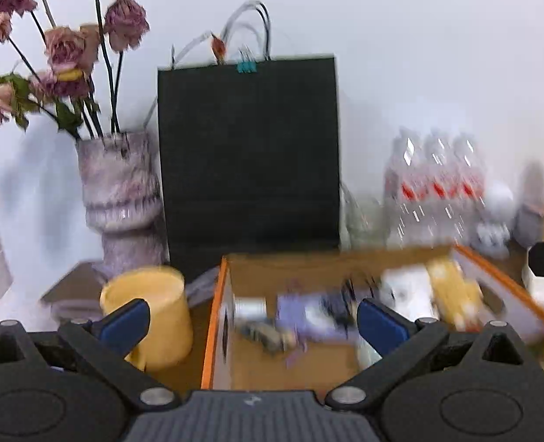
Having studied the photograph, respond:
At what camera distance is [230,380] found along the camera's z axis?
282 millimetres

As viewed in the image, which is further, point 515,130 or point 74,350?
point 515,130

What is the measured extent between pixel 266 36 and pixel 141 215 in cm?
35.3

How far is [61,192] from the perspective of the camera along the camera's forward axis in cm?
56.8

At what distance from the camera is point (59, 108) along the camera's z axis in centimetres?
38.6

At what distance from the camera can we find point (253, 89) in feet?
1.360

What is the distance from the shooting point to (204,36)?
1.583ft

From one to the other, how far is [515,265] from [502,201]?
120 mm

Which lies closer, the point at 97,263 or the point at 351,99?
the point at 351,99

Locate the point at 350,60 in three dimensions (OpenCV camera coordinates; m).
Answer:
(0.135, -0.271, 0.495)

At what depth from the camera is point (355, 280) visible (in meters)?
0.425

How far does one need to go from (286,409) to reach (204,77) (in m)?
0.437

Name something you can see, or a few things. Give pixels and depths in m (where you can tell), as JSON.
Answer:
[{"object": "purple cloth", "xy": [297, 312], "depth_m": 0.370}, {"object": "orange-edged cardboard box", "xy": [219, 322], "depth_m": 0.290}, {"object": "yellow mug", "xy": [154, 312]}, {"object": "black paper bag", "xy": [249, 150], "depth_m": 0.435}]

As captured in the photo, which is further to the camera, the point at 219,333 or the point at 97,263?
the point at 97,263

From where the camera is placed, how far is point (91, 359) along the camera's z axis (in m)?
0.070

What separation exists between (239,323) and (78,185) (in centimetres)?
44.3

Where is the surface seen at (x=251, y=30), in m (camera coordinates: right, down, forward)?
(-0.030, -0.318, 0.481)

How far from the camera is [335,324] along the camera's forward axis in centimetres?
35.8
